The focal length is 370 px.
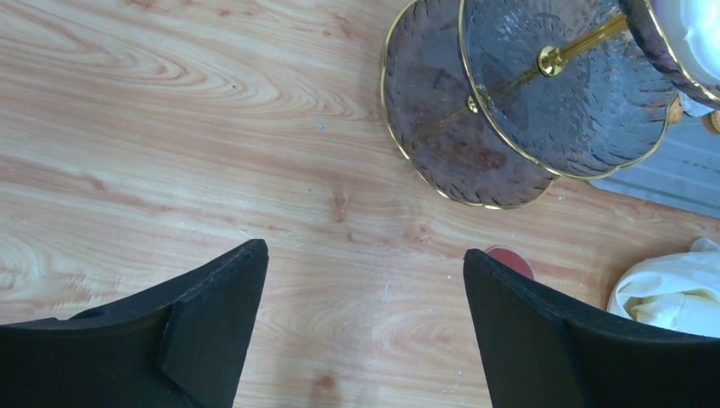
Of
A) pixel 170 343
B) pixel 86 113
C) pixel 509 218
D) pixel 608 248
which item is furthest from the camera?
pixel 608 248

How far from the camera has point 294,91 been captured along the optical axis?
0.355 m

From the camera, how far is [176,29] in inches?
12.95

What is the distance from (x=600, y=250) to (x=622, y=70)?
23.0 centimetres

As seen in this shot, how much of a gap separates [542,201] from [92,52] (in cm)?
47.0

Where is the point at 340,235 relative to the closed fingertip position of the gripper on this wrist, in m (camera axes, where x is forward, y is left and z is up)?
(0.213, 0.025, -0.009)

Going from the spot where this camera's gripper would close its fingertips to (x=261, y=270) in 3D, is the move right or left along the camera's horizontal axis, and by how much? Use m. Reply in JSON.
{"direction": "left", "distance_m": 0.040}

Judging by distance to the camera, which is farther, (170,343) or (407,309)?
(407,309)

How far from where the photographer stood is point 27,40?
300mm

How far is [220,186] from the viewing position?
1.100ft

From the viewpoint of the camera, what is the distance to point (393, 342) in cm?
37.2

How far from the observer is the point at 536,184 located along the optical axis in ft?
1.253

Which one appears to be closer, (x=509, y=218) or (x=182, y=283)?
(x=182, y=283)

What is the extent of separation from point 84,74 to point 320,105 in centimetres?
20.3

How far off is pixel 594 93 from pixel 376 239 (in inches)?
9.07

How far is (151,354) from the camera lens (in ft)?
0.233

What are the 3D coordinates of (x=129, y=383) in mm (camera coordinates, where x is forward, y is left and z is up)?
(65, 43, -32)

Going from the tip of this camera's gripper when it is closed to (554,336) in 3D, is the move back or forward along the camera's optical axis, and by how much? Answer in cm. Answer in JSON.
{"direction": "back", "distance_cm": 7.3}

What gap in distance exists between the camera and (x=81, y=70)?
0.309m

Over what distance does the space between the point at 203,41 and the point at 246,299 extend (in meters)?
0.299

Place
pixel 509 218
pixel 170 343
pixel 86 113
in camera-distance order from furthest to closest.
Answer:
pixel 509 218 → pixel 86 113 → pixel 170 343

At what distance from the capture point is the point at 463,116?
0.396 metres

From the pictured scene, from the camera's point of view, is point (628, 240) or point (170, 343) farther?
point (628, 240)

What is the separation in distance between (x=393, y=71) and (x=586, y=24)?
16.3 centimetres

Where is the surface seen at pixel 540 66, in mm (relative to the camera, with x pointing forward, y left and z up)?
(289, -138, 112)

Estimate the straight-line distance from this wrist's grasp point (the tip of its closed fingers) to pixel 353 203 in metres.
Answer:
0.218

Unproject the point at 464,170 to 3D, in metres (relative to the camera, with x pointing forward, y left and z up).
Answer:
(0.383, -0.102, 0.039)
